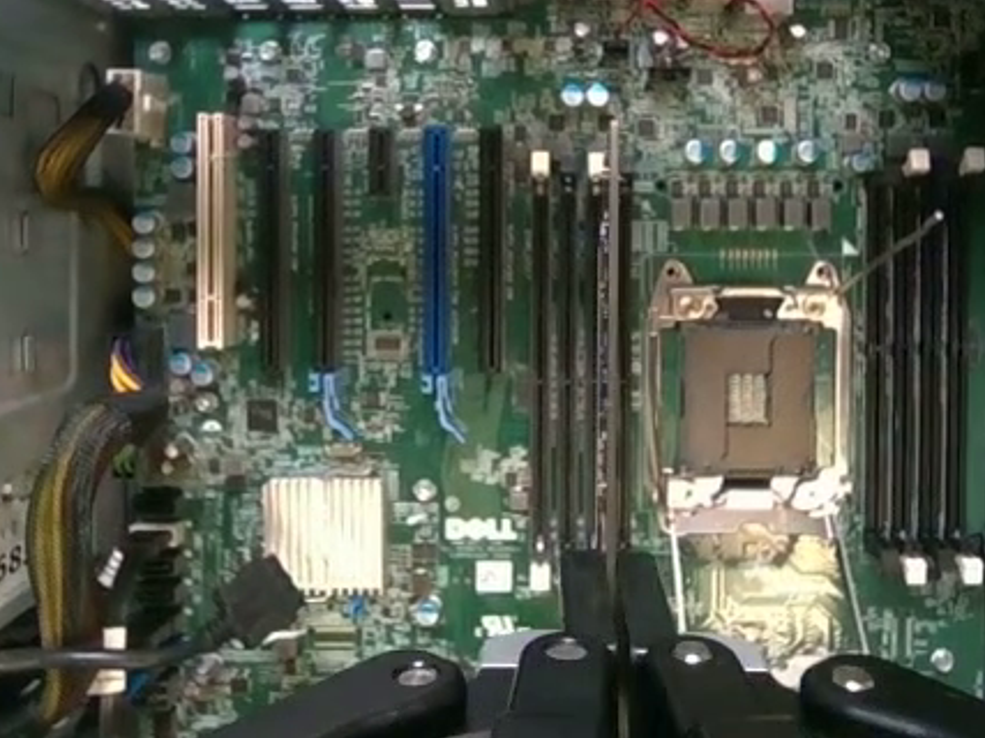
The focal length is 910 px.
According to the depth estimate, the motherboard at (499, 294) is 338 mm from the camera.
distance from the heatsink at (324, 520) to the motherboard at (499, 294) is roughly 107 mm
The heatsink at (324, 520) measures 43 mm across.
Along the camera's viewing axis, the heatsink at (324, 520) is 337 mm out.
